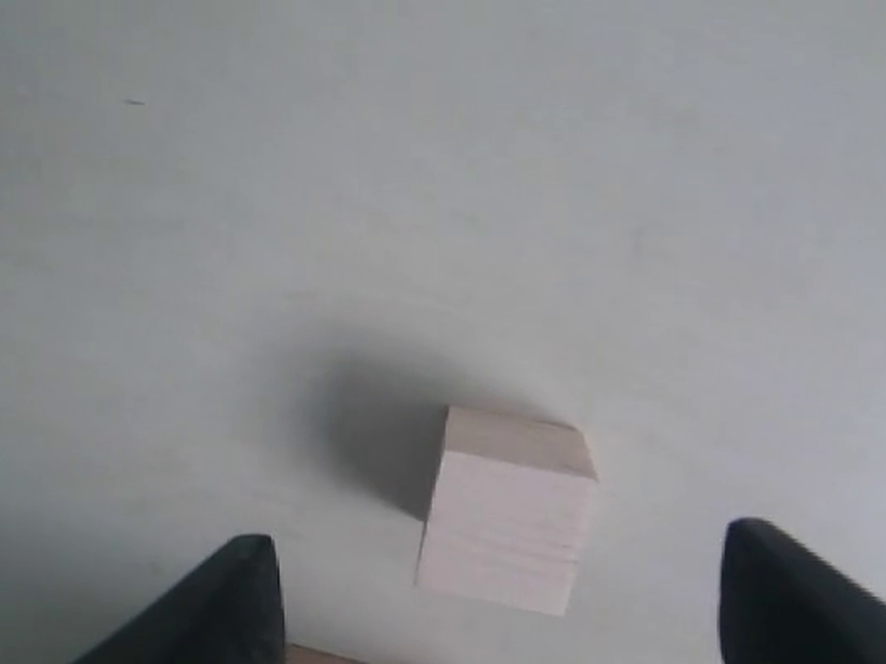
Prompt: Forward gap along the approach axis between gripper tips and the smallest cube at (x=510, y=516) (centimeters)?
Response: That'd be 8.0 centimeters.

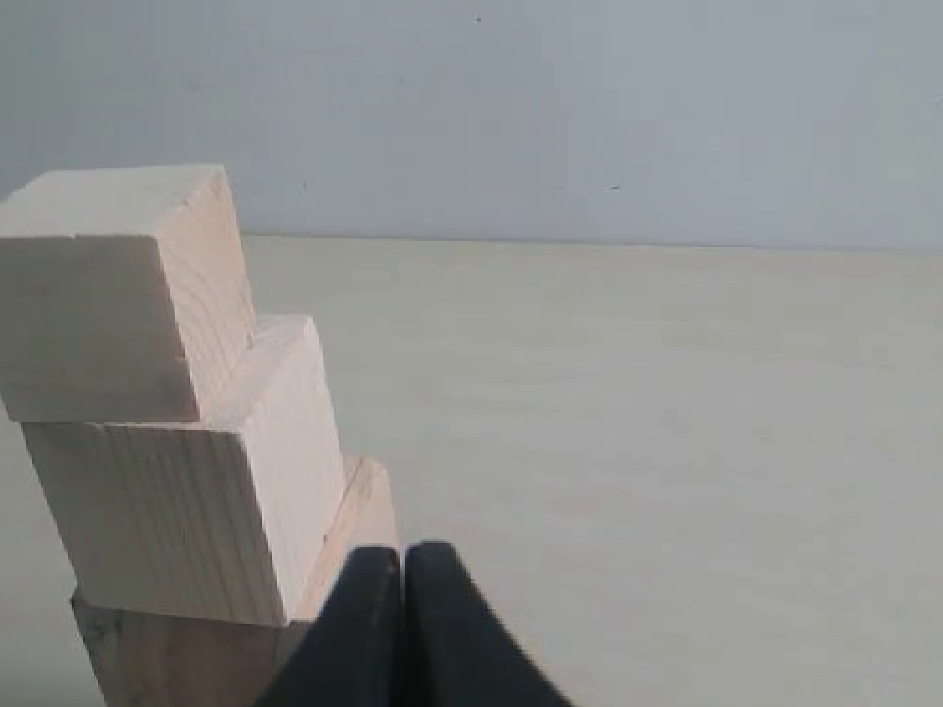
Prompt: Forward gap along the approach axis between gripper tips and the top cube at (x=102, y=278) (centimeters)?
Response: That'd be 5.7 centimeters.

